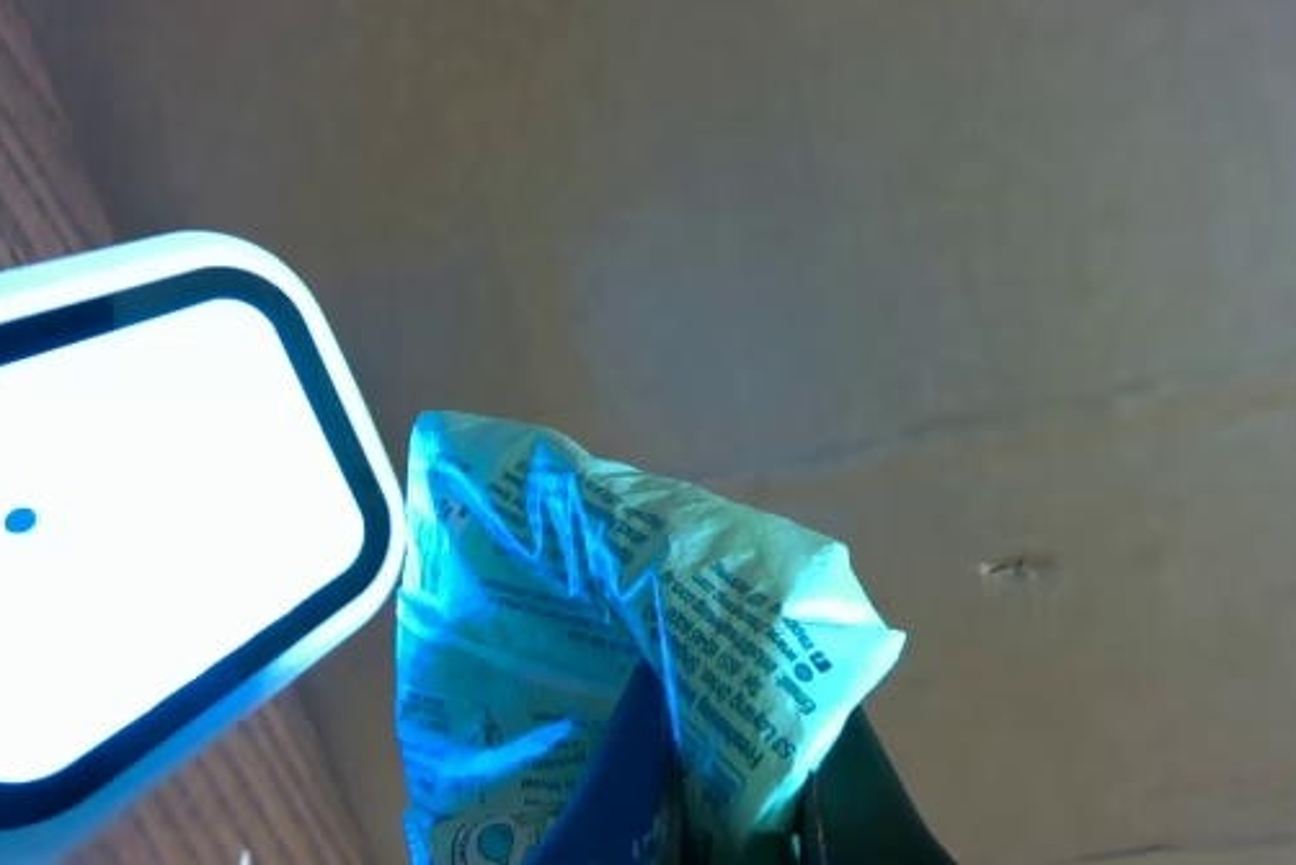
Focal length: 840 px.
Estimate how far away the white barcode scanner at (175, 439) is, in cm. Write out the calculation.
Physical size ≈ 9.3 cm
Endpoints: (175, 233), (175, 763)
Apparent size = 763 − 233 = 530 px
Depth = focal length × physical size ÷ apparent size = 840 × 9.3 ÷ 530 = 14.7 cm
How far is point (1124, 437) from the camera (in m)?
0.227
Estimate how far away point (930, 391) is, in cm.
23.2
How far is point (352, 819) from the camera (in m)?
0.263
